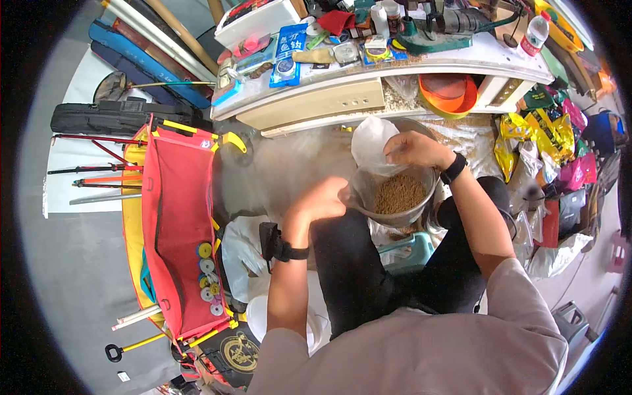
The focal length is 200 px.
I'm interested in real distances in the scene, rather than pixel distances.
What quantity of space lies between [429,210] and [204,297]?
3.360 ft

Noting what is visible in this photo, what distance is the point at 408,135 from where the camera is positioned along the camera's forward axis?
1.144ft

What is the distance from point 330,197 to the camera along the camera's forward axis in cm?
35.1

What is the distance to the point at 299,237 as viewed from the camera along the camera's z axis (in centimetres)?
32.6

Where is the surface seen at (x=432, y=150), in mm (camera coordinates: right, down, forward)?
(179, -73, 307)

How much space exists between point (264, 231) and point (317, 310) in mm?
445

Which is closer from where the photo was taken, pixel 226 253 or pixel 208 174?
pixel 208 174

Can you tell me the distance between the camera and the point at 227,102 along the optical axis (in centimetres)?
61.6

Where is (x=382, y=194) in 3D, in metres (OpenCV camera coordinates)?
(0.122, 0.002, 0.437)

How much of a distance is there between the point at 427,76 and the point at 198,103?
1331 mm

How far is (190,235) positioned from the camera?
652 millimetres

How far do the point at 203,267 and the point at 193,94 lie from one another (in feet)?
3.593

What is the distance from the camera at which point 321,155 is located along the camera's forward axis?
0.952 m

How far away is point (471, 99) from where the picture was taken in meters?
0.576

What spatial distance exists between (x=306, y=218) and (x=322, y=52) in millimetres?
475

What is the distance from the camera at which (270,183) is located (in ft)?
3.404

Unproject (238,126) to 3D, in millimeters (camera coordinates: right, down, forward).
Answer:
(-570, -431, 1158)

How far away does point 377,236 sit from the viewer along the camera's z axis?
2.767 ft

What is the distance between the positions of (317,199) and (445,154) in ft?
0.775
